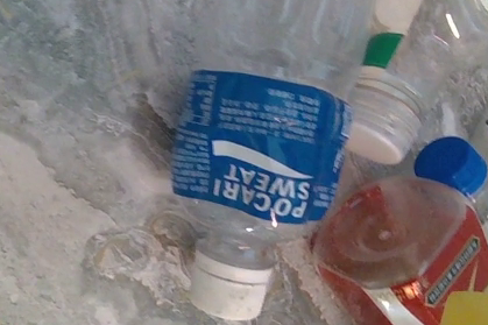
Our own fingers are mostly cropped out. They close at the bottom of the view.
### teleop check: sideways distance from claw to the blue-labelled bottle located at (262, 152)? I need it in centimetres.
right by 1.5 cm

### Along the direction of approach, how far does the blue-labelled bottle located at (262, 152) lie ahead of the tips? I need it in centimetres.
6.8 cm

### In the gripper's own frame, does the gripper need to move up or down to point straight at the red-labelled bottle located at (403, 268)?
down

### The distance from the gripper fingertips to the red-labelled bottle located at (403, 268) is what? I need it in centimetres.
12.5 cm

